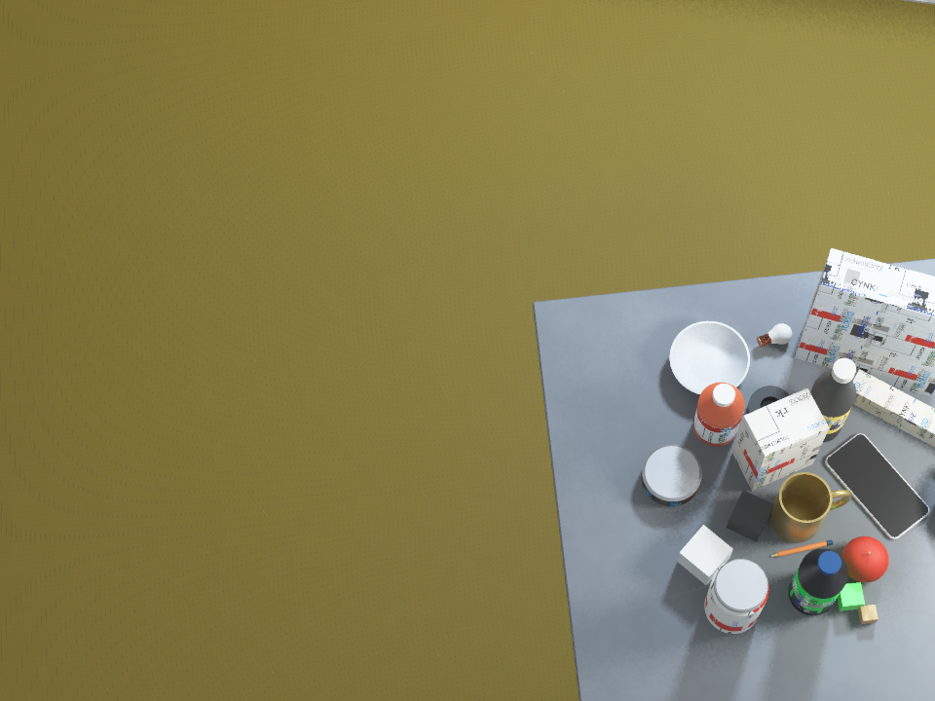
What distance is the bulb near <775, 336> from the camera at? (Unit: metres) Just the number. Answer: 2.59
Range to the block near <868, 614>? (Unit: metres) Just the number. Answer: 2.45
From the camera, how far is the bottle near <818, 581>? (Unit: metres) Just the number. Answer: 2.34
